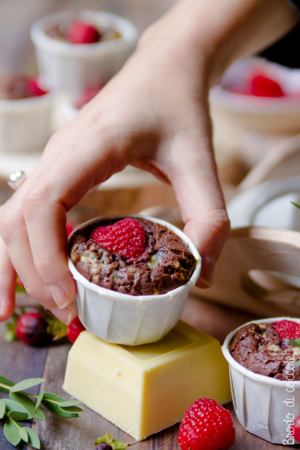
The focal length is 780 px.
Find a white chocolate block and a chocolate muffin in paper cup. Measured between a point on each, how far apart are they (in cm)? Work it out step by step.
White chocolate block: at (147, 378), depth ~ 34.3 cm
Chocolate muffin in paper cup: at (131, 282), depth ~ 33.2 cm
Gap in the image plane ~ 4.3 cm
Depth gap = 34.3 - 33.2 = 1.1 cm
Distance = sqrt(gap in the image plane**2 + depth gap**2) = sqrt(4.3**2 + 1.1**2) = 4.4 cm
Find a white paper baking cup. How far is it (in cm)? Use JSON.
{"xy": [128, 307], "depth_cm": 33.1}
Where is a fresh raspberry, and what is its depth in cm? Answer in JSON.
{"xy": [122, 238], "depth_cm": 34.6}
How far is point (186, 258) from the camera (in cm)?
34.5
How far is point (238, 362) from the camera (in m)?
0.34
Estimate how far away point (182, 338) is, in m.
0.37
